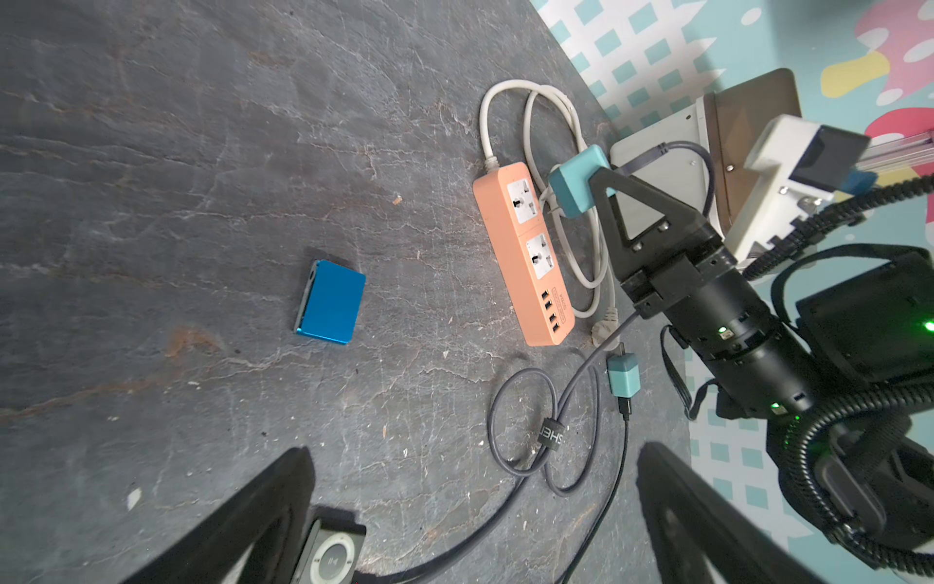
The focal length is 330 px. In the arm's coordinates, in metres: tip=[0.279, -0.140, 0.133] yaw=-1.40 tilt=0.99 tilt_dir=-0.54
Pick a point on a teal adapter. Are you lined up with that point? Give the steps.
Teal adapter: pixel (569, 179)
Where the gripper would land if it went straight down: (317, 419)
Offset right in the picture ~ 0.149 m
Offset up in the picture ~ 0.159 m
Picture right, in the arm's axes = (cos(yaw), sin(yaw)) = (cos(-1.40), sin(-1.40)) = (0.170, -0.985)
Picture up, in the arm's axes = (-sin(yaw), cos(yaw)) = (0.985, 0.170)
Move = offset right * picture right + offset up * picture up = 0.149 * (0.170, -0.985) + 0.159 * (0.985, 0.170) = (0.182, -0.120) m
Goal = tip + move = (0.279, -0.140) + (0.182, -0.120) = (0.461, -0.260) m
Length of the move = sqrt(0.182**2 + (-0.120)**2) = 0.218 m
Lined up (within 0.02 m)? 0.218 >= 0.02, so no
